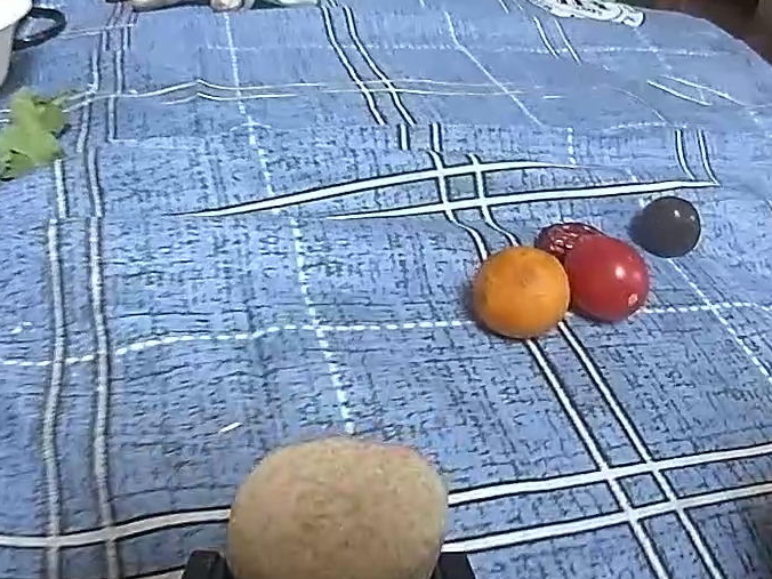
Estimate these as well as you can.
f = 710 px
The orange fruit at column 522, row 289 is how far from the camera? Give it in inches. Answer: About 8.6 inches.
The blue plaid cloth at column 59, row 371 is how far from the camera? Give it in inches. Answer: About 8.3 inches.
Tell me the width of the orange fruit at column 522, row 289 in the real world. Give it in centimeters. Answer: About 3.3 centimeters.
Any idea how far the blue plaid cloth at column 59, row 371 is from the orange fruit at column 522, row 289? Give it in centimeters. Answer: About 15.0 centimeters.
